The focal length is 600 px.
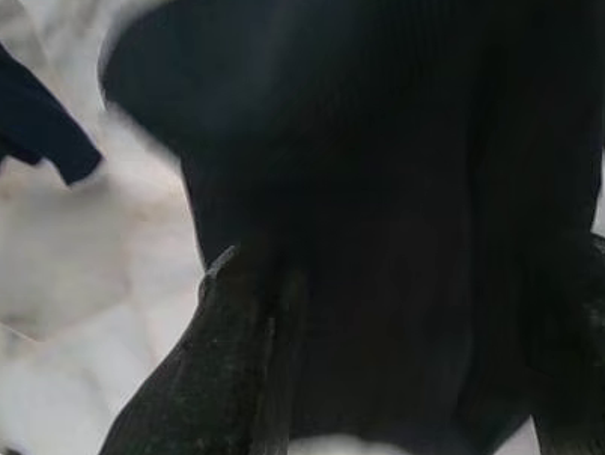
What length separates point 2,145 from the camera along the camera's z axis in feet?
2.646

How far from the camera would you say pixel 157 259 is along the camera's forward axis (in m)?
0.912

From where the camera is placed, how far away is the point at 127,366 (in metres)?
0.874

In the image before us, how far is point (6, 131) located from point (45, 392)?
381 mm

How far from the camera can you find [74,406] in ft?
2.904

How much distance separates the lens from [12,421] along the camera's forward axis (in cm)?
91.5

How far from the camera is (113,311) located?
91.0 centimetres

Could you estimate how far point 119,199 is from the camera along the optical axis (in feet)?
3.194

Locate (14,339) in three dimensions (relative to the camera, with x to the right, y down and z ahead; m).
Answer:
(-0.436, 0.171, 0.958)

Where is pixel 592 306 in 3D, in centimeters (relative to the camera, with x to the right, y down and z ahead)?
(3.5, 0.9, 7.0)

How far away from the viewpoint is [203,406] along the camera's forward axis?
60 millimetres

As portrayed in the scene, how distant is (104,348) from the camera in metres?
0.896

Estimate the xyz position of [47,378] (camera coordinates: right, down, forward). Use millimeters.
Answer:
(-371, 222, 916)
